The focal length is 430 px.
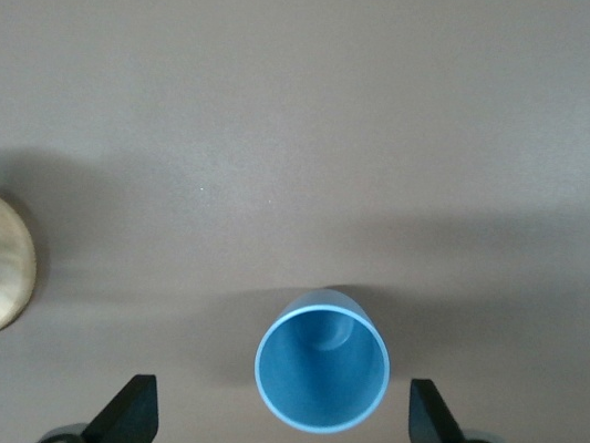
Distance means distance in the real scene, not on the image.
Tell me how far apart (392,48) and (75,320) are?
34.2cm

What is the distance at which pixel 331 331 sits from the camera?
350 millimetres

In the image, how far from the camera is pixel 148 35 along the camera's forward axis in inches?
13.70

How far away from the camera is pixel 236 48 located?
34.3 centimetres

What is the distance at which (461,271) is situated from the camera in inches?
13.33

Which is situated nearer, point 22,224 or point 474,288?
point 474,288

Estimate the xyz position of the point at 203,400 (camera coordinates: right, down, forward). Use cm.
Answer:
(-7.8, 15.3, 36.2)

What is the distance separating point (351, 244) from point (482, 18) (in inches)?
7.86

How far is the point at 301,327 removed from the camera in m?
0.35

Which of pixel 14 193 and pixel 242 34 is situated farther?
pixel 14 193

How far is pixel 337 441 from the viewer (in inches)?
14.00

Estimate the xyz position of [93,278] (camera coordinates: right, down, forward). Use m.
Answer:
(-0.169, 0.048, 0.363)

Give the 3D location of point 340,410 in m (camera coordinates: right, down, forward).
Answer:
(0.029, 0.120, 0.267)

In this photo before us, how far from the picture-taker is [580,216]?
329 mm

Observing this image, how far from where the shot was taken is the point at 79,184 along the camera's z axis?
1.180ft

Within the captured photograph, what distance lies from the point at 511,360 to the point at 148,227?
0.32 meters

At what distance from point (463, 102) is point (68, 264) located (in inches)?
13.68

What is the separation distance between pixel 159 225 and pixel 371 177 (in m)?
0.18

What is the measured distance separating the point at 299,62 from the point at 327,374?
240 mm

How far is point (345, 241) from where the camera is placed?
34.5 centimetres
